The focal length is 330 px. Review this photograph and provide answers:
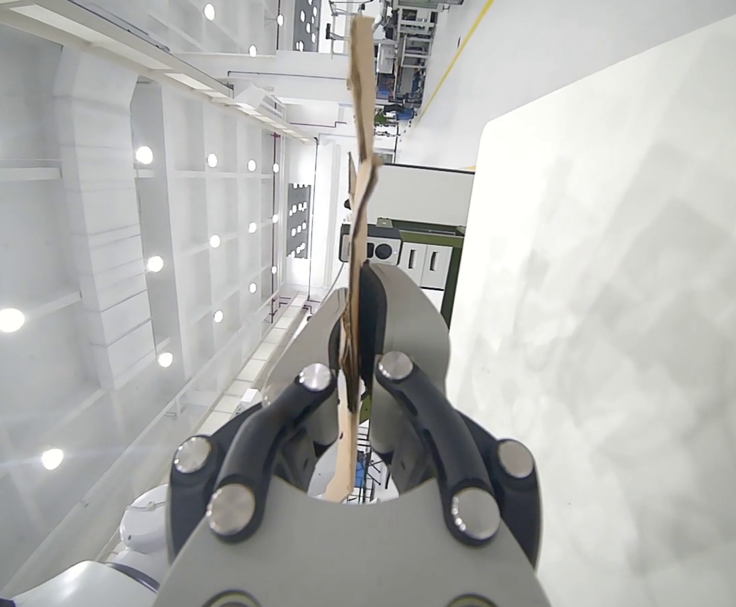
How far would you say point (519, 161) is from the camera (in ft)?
1.218

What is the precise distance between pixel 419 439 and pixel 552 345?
265mm

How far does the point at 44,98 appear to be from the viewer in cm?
309.1

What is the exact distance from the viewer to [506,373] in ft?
1.252

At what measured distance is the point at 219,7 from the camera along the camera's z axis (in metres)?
4.419

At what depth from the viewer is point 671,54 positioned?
0.161 meters

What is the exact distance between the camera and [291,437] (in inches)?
3.06

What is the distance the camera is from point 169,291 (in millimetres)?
4825

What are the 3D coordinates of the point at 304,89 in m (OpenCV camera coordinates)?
(-0.961, -3.186, 4.518)

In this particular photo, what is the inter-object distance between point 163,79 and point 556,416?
5.408 metres

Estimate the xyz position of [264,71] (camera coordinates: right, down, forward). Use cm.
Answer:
(-155.5, -344.8, 447.1)

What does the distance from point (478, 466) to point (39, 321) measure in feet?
16.687

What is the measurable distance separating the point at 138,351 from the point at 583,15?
5663mm

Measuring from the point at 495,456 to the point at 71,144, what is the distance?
16.553 feet

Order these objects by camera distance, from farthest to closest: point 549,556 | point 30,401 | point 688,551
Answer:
point 30,401 → point 549,556 → point 688,551

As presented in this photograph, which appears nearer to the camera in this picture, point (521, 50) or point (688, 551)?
point (688, 551)

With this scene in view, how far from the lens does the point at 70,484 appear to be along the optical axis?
146.04 inches

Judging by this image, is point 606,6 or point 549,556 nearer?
point 549,556

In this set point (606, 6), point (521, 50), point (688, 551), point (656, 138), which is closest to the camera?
point (688, 551)

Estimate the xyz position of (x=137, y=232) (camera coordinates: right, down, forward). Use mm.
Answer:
(-3210, -983, 4322)

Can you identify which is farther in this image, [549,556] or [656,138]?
[549,556]

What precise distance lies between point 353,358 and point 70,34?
4.831 m

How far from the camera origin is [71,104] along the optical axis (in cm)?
318.5
